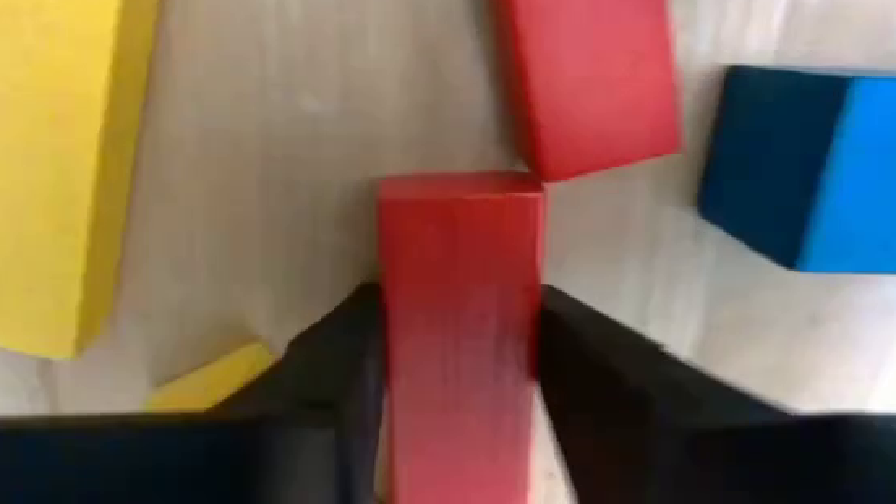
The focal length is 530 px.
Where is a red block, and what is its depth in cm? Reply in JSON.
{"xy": [459, 310], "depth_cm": 8.9}
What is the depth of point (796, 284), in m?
0.107
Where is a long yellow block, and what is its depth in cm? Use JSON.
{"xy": [33, 132], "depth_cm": 7.5}
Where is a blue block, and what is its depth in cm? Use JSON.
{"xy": [832, 164], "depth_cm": 6.8}
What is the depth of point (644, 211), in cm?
9.9
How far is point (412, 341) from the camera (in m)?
0.090
